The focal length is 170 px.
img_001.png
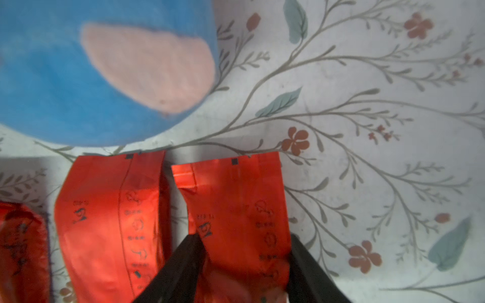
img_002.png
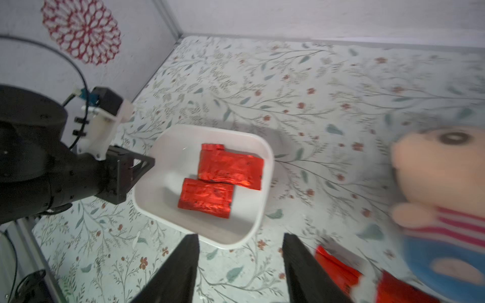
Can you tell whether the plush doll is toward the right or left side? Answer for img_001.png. left
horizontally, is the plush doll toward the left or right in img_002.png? right
